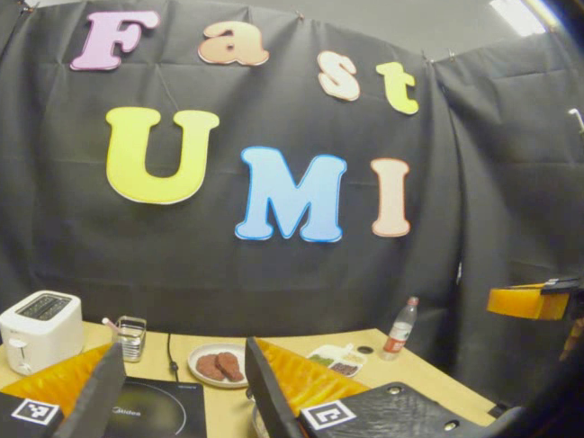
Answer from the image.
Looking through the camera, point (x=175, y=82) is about 30.4 inches away.
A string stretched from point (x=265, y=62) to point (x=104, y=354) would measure 41.7 inches.
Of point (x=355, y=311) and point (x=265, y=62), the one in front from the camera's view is point (x=265, y=62).
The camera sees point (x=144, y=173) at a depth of 29.3 inches.
